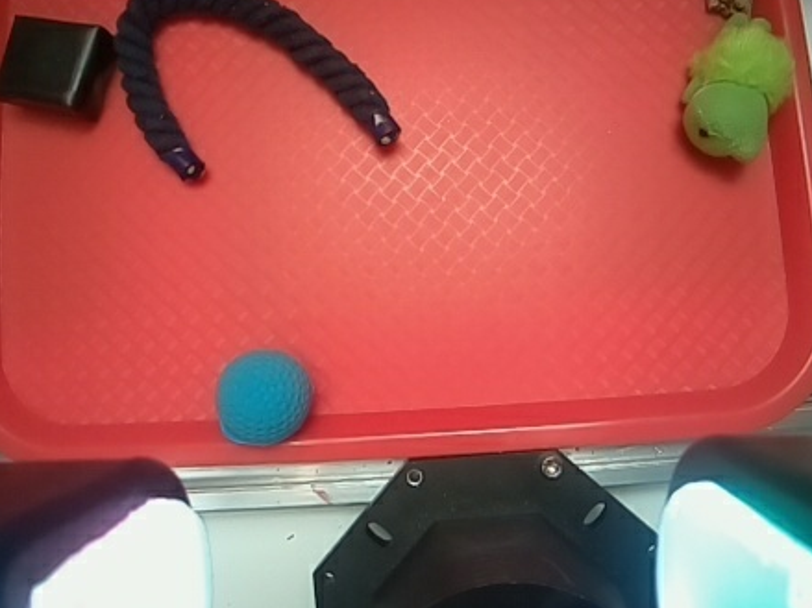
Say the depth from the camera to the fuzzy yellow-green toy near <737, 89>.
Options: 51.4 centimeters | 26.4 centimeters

26.4 centimeters

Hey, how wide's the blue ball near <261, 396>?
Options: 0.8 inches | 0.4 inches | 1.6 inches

1.6 inches

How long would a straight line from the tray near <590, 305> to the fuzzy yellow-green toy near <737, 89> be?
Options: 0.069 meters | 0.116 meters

0.116 meters

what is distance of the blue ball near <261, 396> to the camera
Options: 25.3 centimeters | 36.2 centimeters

25.3 centimeters

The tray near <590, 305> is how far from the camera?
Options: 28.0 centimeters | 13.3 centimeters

28.0 centimeters

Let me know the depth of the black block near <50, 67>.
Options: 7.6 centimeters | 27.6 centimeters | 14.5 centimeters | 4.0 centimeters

27.6 centimeters

